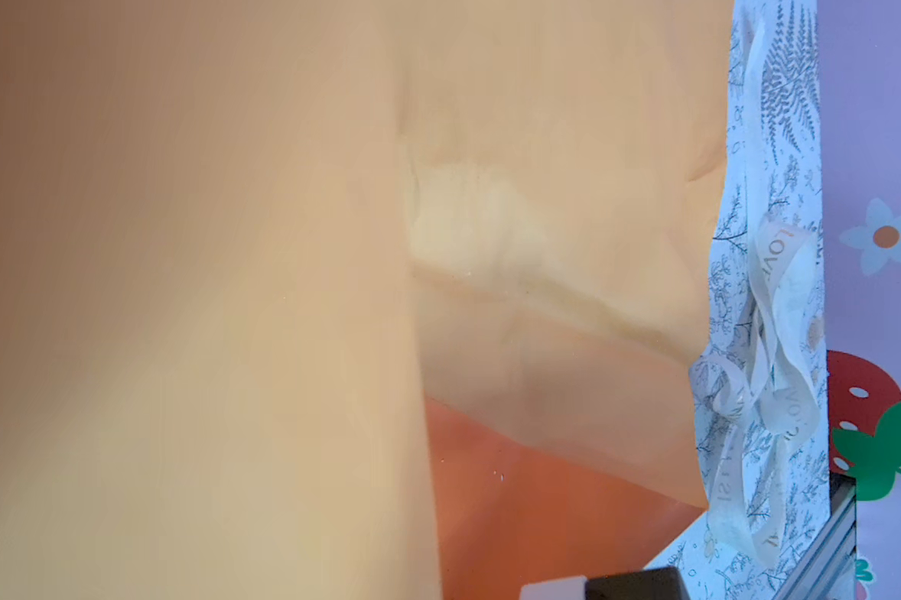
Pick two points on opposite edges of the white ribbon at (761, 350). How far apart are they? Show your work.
True size ≈ 35.2 cm
Edge pixels: (754, 35), (766, 567)
Apparent size = √((766 − 754)² + (567 − 35)²) = 532 px
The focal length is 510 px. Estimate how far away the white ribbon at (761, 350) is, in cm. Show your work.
Distance from the camera = focal length × true size / apparent size = 510 × 35.2 / 532 = 33.7 cm
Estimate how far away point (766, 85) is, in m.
0.350
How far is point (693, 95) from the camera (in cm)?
27.9
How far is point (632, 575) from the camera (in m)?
0.149
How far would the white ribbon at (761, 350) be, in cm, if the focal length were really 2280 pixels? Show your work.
Distance from the camera = focal length × true size / apparent size = 2280 × 35.2 / 532 = 150.9 cm
